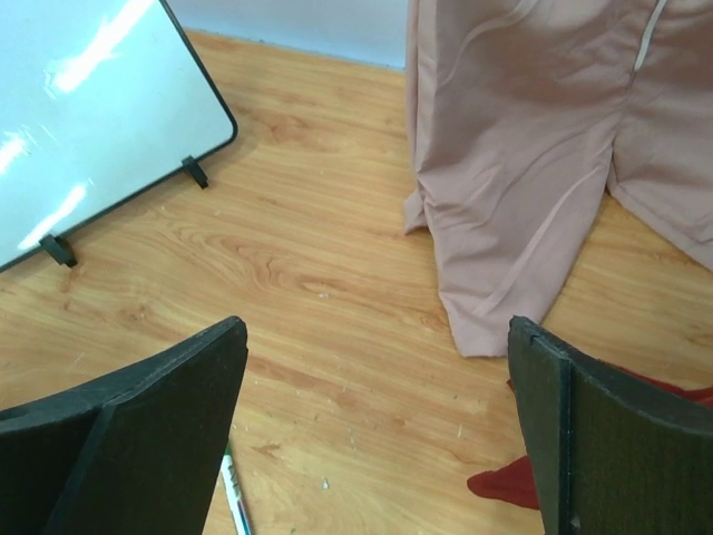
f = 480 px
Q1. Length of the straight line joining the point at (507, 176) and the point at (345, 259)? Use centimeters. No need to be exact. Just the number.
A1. 18

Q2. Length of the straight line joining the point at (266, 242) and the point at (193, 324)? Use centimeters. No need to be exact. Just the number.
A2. 11

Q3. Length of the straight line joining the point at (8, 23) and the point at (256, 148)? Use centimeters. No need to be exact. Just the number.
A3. 25

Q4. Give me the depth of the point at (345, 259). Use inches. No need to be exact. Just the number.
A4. 20

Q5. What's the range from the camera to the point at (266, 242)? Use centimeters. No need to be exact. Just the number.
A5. 52

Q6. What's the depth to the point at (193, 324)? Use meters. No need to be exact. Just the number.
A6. 0.47

